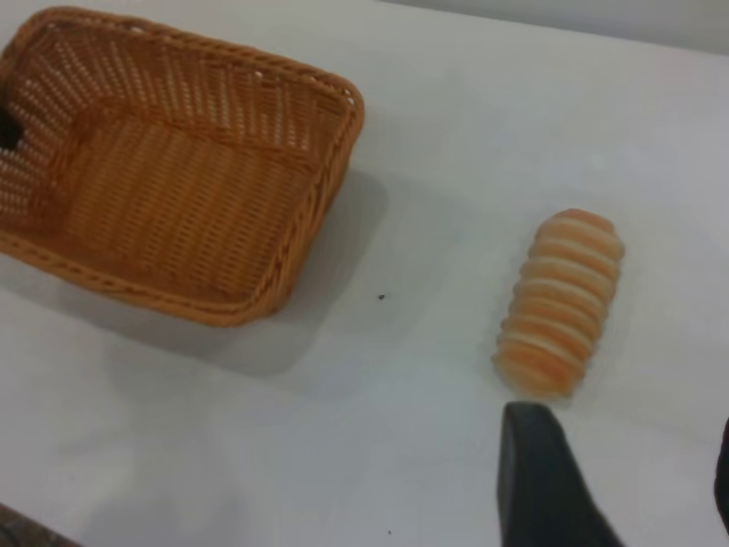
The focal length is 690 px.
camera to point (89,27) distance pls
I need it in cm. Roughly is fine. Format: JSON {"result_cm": 57}
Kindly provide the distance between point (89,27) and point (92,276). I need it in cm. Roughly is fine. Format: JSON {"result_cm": 23}
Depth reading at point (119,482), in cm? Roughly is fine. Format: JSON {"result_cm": 49}
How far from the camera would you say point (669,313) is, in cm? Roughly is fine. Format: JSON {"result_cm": 49}
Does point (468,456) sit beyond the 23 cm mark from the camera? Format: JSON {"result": true}
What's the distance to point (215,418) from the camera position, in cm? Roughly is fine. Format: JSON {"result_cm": 51}
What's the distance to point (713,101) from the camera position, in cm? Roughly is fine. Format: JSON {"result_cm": 59}
